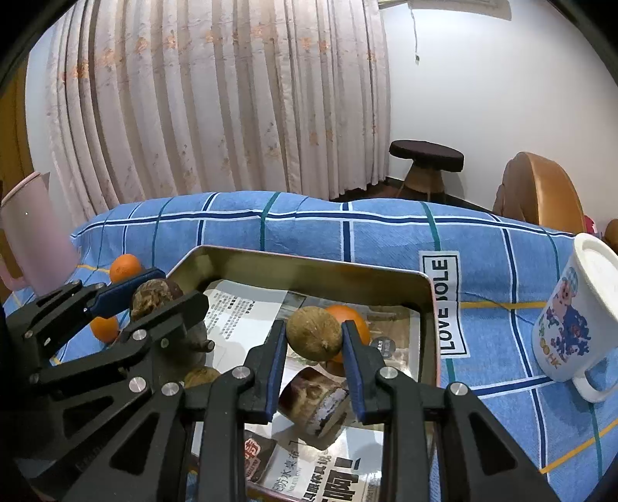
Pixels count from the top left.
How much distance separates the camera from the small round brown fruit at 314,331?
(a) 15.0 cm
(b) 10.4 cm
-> (b)
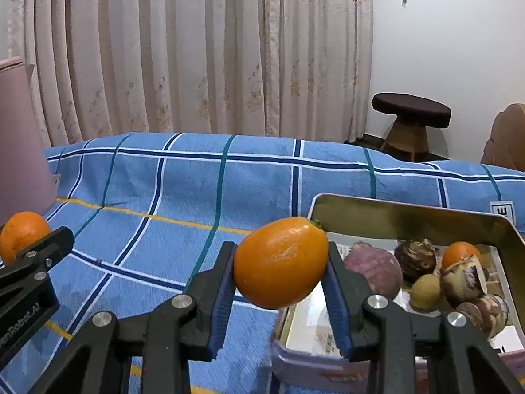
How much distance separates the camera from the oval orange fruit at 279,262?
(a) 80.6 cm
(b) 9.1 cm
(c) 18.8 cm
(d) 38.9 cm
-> (b)
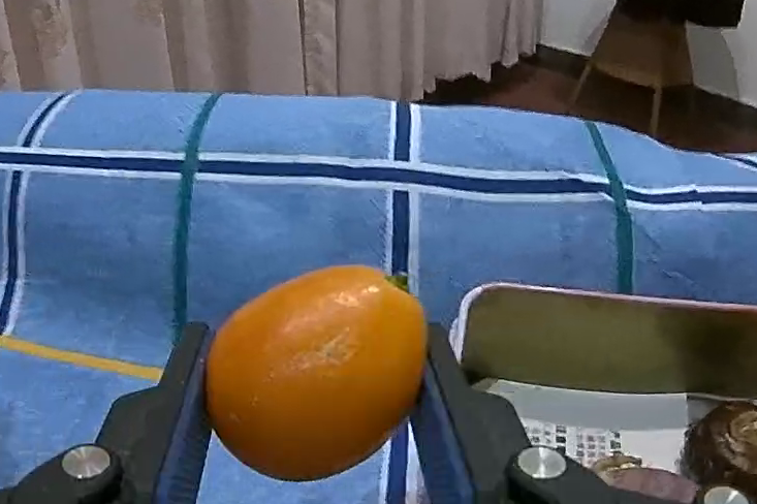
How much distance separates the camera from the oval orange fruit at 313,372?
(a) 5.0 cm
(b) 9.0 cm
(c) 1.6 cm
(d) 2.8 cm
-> (b)
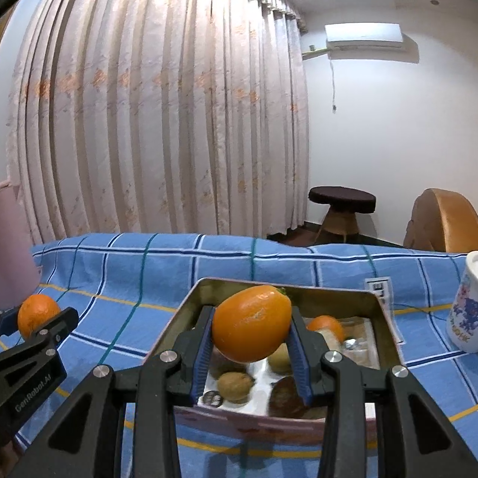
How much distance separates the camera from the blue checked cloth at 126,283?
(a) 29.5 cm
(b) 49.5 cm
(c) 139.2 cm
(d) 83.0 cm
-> (a)
